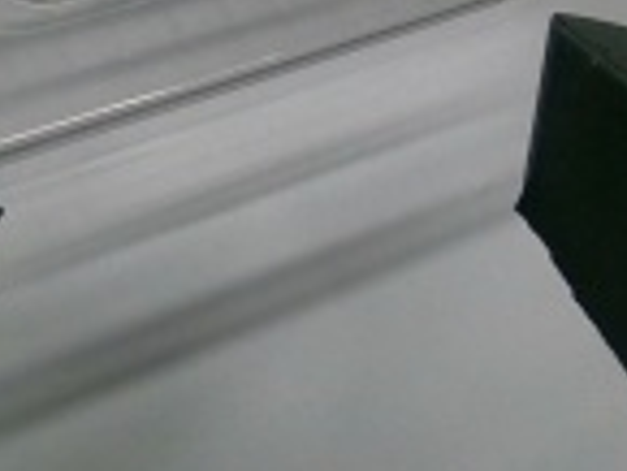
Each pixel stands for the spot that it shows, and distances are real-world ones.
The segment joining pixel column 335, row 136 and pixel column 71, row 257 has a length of 0.052 m.
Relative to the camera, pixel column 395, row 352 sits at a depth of 0.153 m.
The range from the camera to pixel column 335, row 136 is 0.169 m.
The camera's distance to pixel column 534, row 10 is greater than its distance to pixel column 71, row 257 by 0.048 m.
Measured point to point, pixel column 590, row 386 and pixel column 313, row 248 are 0.049 m apart.
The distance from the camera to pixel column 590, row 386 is 0.158 m.
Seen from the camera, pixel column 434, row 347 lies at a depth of 0.155 m.
